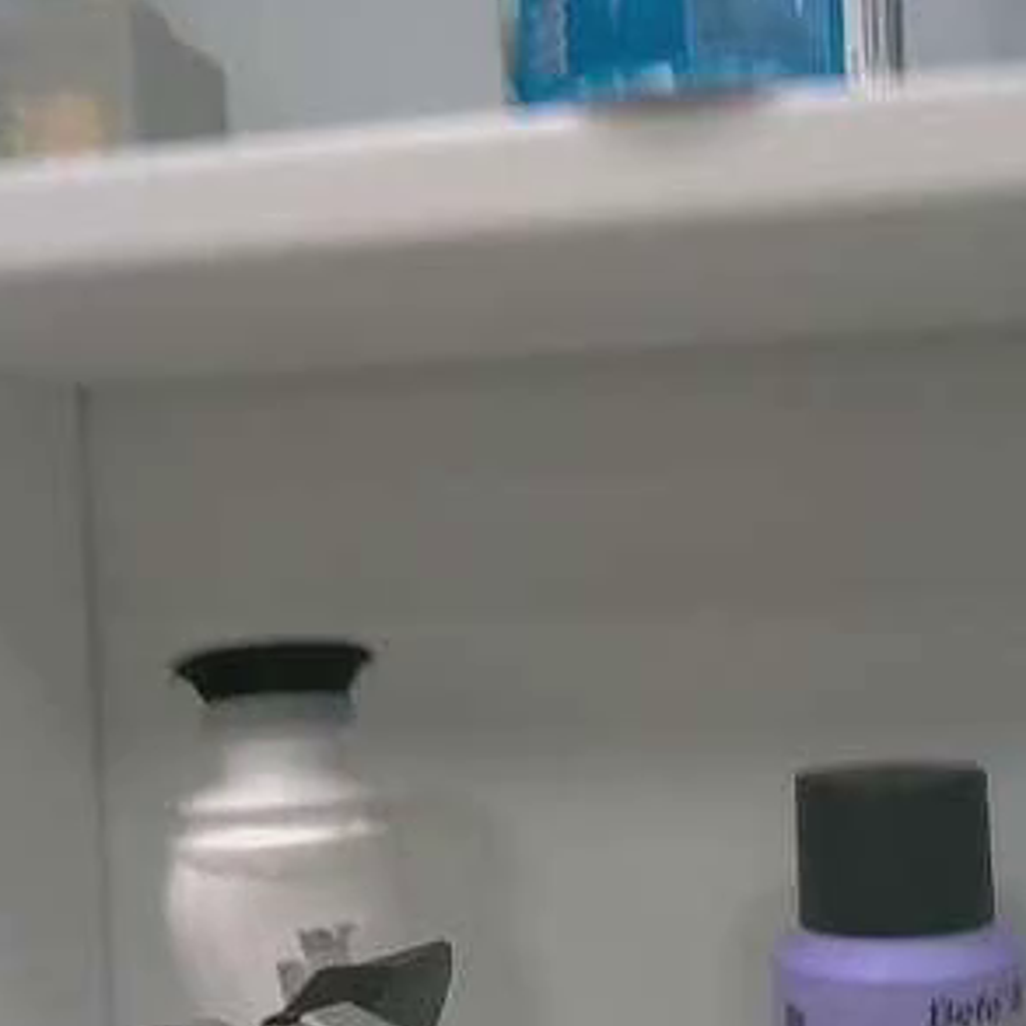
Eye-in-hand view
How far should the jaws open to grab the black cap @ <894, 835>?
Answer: Around 3.1 cm
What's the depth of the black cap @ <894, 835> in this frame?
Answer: Around 22.6 cm
